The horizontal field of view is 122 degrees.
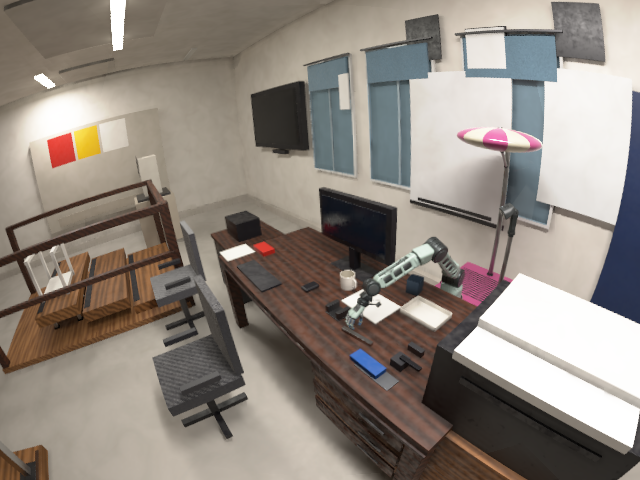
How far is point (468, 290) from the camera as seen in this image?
203.1cm

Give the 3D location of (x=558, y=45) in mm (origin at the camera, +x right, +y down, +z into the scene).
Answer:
(1719, -1402, 1343)

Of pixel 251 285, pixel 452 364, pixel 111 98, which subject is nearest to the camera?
pixel 452 364

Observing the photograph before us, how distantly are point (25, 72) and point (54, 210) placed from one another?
2.204m

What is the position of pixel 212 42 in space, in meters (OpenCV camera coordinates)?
(-1.873, -3.441, 4.207)

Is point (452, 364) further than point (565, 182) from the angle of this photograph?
No

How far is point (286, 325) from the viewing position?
1652 mm

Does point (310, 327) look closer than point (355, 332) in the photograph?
No

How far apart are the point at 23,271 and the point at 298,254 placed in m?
4.499

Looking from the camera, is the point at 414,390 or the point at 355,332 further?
the point at 355,332

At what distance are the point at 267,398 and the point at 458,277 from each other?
5.269ft

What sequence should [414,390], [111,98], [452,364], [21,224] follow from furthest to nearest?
1. [111,98]
2. [21,224]
3. [414,390]
4. [452,364]

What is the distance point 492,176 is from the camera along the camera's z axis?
7.222 ft

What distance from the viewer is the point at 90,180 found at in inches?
181.39

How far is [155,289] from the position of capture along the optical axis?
8.019 ft

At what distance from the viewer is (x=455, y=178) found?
99.04 inches

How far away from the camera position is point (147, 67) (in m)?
4.658

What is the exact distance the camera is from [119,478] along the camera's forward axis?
4.018 ft

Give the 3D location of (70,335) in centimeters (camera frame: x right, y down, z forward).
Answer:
(-281.4, 107.7, 243.6)

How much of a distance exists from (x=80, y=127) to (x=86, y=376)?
469.4 centimetres

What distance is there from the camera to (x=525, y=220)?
207.9cm

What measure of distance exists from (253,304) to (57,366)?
2.356m

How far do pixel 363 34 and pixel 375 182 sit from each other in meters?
1.781
